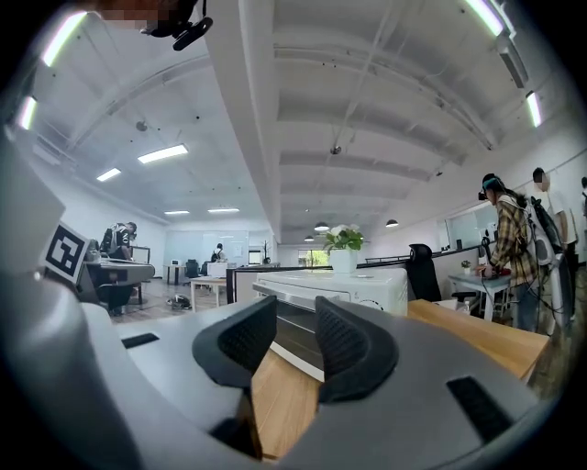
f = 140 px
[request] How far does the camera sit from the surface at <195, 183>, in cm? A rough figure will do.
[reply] The estimated depth of the surface at <195, 183> from the camera is 414cm.
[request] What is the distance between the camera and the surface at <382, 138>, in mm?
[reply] From the viewpoint of this photo, the surface at <382, 138> is 2636mm away.
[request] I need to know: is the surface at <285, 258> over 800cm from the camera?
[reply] no
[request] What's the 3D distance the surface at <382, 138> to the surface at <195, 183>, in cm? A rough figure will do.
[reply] The actual distance between the surface at <382, 138> and the surface at <195, 183> is close to 576cm.
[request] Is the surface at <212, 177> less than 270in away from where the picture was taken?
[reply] yes
